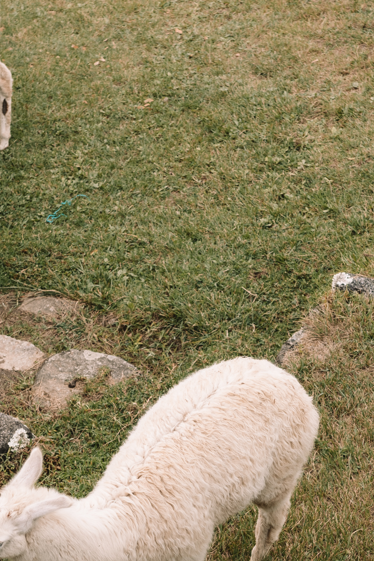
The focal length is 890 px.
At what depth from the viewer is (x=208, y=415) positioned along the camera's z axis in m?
4.18

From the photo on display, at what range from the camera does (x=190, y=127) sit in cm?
881

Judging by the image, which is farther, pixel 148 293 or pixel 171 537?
pixel 148 293

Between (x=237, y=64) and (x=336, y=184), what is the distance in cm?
254

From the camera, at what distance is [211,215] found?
7.55 metres

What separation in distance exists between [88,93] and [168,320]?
391 cm

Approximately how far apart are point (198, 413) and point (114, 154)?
4737 mm

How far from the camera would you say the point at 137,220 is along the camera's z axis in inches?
297

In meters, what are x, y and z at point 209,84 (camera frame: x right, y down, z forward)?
(0.24, -2.11, 9.45)

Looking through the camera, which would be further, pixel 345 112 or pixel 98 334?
pixel 345 112

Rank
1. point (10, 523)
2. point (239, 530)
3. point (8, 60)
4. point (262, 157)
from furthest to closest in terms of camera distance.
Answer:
point (8, 60), point (262, 157), point (239, 530), point (10, 523)

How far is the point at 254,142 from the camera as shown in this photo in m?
8.56

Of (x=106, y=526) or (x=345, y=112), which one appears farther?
(x=345, y=112)

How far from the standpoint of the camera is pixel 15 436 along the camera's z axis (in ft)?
17.0

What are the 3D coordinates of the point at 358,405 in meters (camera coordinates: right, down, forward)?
(1.06, 0.77, 5.61)

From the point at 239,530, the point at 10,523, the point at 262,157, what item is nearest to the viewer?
the point at 10,523

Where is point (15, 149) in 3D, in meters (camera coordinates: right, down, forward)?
(-1.71, -1.31, 8.68)

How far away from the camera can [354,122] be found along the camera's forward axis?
28.7ft

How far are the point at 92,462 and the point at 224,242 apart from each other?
258 centimetres

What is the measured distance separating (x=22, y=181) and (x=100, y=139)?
1000mm

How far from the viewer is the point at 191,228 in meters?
7.39

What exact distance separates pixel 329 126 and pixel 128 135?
1986 mm

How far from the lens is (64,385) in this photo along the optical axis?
19.1ft
